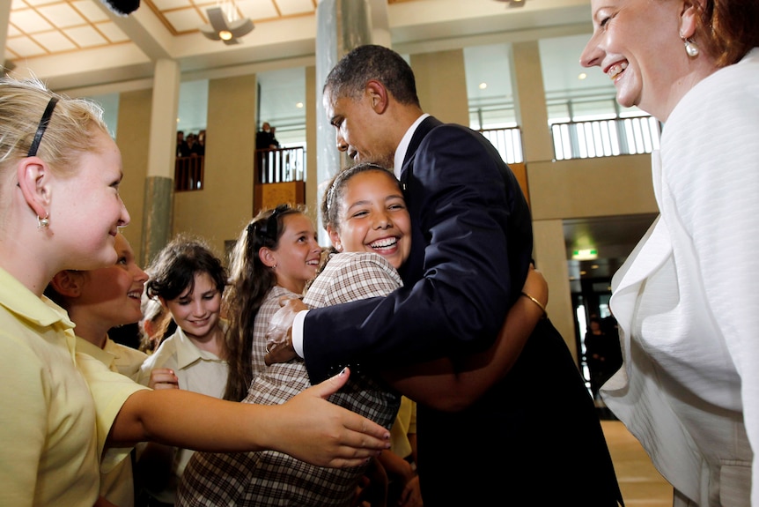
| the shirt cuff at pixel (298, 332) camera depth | 1.304 metres |
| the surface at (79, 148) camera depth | 1.284 metres |
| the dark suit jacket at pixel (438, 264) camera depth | 1.288 metres |
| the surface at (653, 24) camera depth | 1.303 metres |
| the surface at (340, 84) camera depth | 1.649 metres |
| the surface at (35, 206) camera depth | 1.244 metres |
